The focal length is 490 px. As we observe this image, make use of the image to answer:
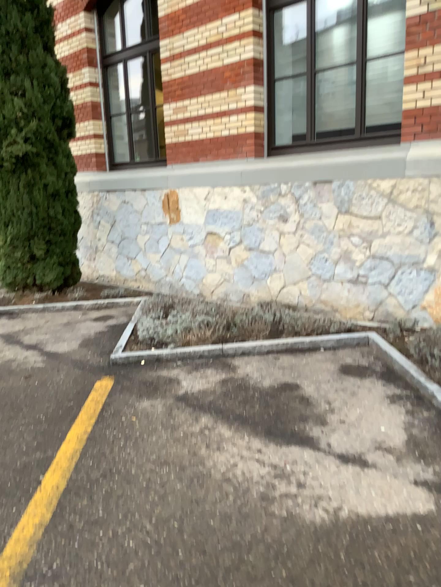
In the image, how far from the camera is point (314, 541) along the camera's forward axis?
2.02 m

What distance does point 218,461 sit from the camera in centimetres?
265

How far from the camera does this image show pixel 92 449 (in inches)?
114

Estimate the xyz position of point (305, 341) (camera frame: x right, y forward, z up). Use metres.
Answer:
(0.78, 4.43, -0.50)

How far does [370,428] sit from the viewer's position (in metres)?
2.91

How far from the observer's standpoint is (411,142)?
4367 millimetres

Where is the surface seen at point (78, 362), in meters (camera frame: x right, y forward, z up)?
(-1.29, 4.43, -0.69)

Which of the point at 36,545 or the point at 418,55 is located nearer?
the point at 36,545

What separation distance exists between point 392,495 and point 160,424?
1462 millimetres

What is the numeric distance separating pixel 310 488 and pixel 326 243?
3.05 metres

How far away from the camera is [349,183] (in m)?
4.74

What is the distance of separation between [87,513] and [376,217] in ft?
11.7

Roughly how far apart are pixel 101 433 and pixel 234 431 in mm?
852

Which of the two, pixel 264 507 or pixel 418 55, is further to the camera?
pixel 418 55

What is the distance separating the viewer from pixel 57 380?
13.3 ft

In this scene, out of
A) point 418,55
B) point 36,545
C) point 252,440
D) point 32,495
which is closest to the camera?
point 36,545

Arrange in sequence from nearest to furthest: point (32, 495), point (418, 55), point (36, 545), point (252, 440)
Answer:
point (36, 545), point (32, 495), point (252, 440), point (418, 55)

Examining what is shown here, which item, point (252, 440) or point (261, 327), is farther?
point (261, 327)

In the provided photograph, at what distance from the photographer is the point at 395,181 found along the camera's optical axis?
4.43m

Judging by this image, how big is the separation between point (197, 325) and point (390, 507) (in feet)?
9.01

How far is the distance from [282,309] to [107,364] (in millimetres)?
1741

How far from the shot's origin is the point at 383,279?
4660mm

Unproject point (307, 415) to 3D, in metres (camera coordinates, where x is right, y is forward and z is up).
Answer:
(0.57, 3.13, -0.82)
